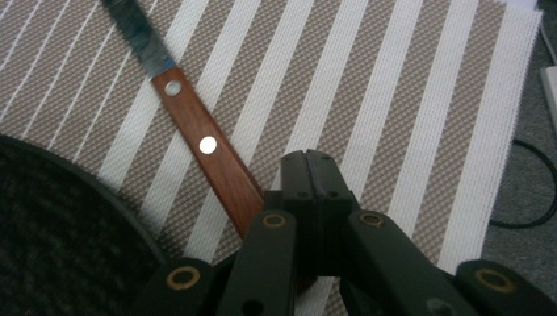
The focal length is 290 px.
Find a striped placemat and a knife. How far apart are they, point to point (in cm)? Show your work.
Striped placemat: pixel (393, 84), depth ≈ 11.8 cm
Knife: pixel (196, 132), depth ≈ 11.1 cm
Difference in the image plane ≈ 8.2 cm
Depth difference = 11.8 − 11.1 = 0.7 cm
Distance = √(difference in the image plane² + depth difference²) = √(8.2² + 0.7²) = 8.2 cm
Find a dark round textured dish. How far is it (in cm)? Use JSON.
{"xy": [59, 231], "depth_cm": 9.5}
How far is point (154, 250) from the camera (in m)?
0.09
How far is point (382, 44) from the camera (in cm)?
12.2
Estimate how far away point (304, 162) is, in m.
0.09
